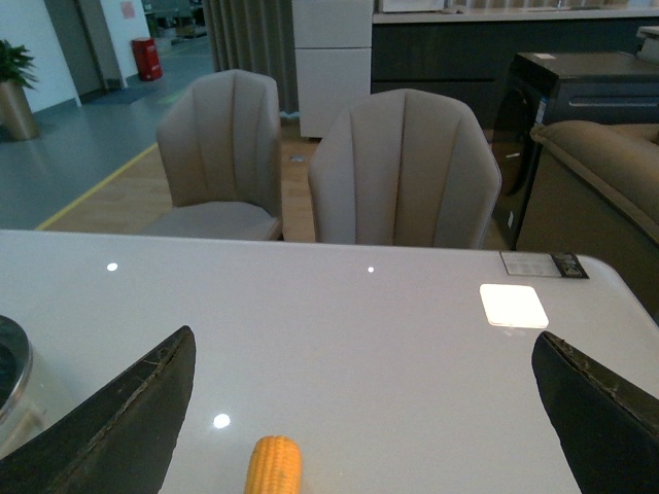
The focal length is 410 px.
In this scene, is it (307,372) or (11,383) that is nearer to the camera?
(11,383)

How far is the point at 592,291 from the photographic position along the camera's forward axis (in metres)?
0.69

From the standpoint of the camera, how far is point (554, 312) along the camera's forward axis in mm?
645

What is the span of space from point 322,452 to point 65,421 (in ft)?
1.38

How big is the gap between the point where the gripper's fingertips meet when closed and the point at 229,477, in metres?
0.39

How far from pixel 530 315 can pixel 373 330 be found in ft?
0.83

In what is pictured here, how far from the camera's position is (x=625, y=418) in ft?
0.24

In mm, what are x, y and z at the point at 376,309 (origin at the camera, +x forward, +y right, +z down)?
(660, 75, 92)

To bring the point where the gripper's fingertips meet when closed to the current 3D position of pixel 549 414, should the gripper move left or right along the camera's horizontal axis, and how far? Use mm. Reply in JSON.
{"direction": "right", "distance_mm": 43}

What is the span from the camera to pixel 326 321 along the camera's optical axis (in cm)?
63.8

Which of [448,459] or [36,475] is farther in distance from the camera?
[448,459]

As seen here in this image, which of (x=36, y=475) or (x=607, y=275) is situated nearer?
(x=36, y=475)

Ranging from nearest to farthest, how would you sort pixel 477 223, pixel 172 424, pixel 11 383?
pixel 172 424 → pixel 11 383 → pixel 477 223

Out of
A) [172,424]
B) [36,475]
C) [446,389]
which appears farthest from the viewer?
[446,389]

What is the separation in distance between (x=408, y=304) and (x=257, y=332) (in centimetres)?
24.4

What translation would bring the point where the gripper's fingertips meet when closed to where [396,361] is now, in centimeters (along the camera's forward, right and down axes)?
(46.4, 8.4, 12.9)

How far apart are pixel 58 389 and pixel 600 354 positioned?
2.247ft

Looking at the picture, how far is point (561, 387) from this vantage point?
3.50 inches

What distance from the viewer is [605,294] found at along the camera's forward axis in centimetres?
68.0

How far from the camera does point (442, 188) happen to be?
101.3cm

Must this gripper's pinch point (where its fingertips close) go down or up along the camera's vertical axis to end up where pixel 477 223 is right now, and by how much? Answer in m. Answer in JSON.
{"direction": "up", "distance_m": 0.089}

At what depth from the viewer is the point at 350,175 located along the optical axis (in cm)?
101.4

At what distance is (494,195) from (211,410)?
75.8 centimetres

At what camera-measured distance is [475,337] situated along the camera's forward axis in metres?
0.60

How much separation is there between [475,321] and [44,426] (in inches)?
21.76

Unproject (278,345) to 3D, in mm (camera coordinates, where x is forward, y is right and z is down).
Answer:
(594, -74, 135)

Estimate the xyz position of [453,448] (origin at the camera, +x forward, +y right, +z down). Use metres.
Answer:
(0.452, 0.137, 0.218)
